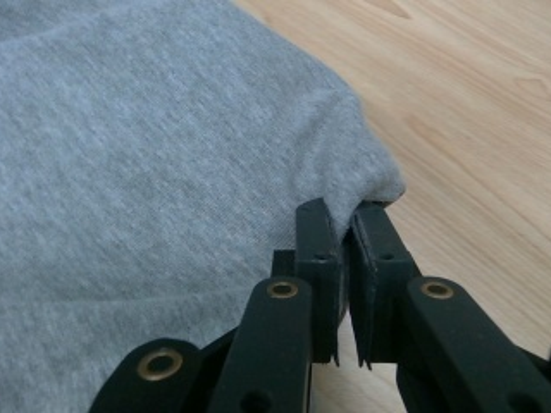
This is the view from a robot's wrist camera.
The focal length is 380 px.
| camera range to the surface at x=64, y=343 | 9 cm. |
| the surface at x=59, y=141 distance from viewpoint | 12 cm. |
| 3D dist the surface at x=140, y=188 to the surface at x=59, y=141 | 3 cm. |
